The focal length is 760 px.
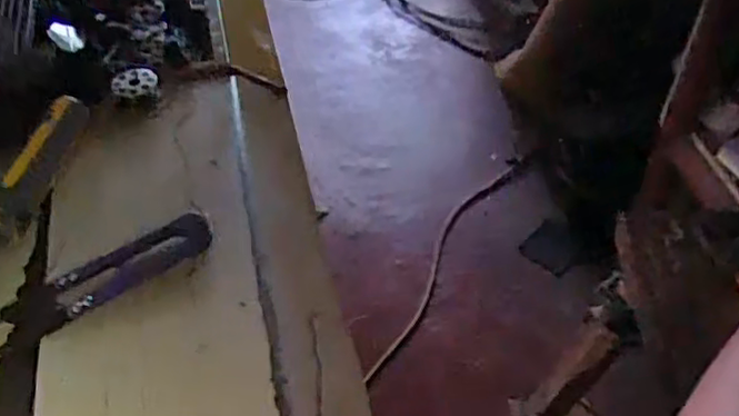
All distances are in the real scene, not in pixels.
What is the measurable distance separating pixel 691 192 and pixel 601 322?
34.2 cm

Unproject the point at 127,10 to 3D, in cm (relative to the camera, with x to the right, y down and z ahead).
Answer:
(-15.0, -12.2, 46.0)

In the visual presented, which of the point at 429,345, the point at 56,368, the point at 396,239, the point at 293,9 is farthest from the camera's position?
the point at 293,9

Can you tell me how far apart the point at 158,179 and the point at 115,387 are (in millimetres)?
118

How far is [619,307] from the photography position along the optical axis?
2.583 feet

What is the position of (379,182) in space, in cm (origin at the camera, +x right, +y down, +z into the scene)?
(1.8, -4.8, 147.8)

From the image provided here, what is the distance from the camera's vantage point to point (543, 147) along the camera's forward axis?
1617 mm

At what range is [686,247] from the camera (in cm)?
72.6

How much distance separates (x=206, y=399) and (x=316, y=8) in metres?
1.752

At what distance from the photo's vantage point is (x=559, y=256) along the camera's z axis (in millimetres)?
1394

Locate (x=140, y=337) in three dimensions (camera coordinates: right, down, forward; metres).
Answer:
(-0.091, 0.052, 0.296)

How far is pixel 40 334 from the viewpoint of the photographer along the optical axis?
0.987 feet

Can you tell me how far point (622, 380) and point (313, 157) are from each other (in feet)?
2.529

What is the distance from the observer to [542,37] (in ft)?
5.368

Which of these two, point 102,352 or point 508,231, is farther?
point 508,231

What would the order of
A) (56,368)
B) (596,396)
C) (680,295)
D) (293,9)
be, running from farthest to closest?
(293,9), (596,396), (680,295), (56,368)

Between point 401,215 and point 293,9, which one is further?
point 293,9

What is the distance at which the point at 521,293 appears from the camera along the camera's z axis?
1341mm

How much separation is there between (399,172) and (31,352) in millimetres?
1221

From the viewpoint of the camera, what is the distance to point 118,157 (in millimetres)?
372

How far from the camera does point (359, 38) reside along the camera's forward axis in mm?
1844

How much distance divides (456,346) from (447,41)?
0.874 m

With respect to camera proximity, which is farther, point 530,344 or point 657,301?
point 530,344
